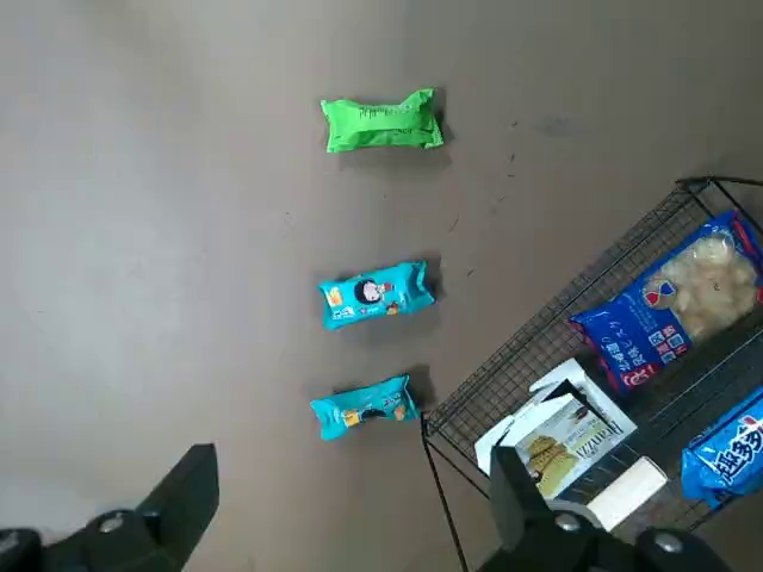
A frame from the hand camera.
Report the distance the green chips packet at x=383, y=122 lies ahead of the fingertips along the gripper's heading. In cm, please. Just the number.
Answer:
33.4
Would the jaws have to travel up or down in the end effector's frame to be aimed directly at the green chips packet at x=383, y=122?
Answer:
up
